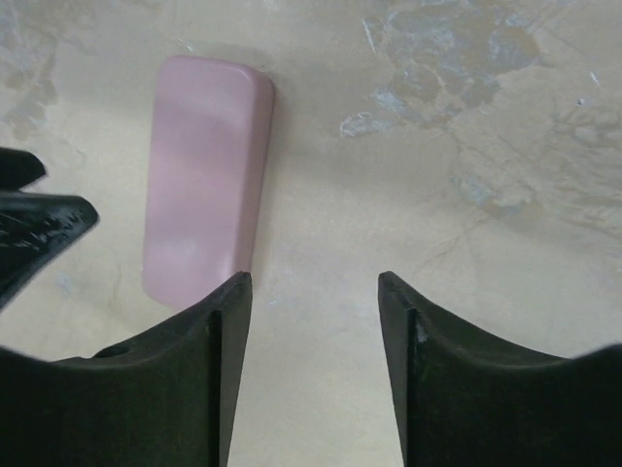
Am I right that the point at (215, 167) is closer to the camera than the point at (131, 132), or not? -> Yes.
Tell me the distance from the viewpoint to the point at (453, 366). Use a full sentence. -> Measured from the camera, the point at (453, 366) is 69 millimeters away.
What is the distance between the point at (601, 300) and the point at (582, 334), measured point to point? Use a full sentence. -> In the real scene, the point at (601, 300) and the point at (582, 334) are separated by 23 millimeters, point to point.
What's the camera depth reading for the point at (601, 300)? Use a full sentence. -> Along the camera's viewing axis, the point at (601, 300) is 221 millimeters out.
